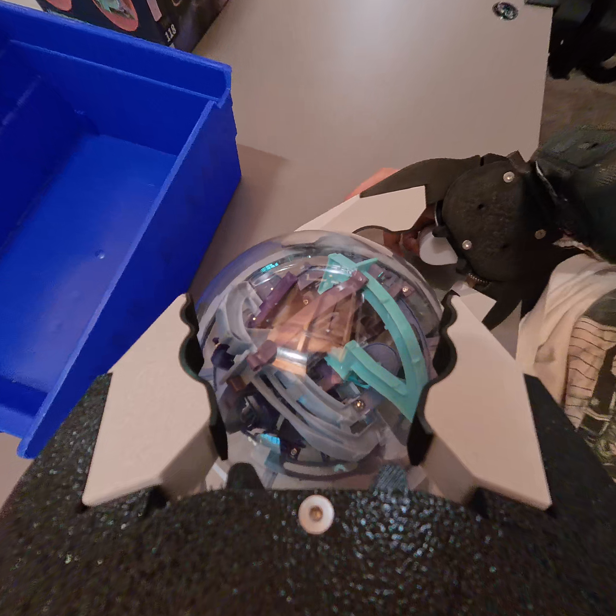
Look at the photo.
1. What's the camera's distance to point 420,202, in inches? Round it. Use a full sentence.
The distance from the camera to point 420,202 is 7 in.
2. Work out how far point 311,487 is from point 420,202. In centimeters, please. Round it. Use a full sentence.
The segment joining point 311,487 and point 420,202 has a length of 17 cm.
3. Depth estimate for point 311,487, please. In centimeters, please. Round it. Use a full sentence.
The distance between the lens and point 311,487 is 12 cm.
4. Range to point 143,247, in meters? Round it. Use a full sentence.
Relative to the camera, point 143,247 sits at a depth of 0.19 m.
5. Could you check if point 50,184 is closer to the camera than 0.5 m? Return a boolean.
True
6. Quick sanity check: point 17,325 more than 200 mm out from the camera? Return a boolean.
True
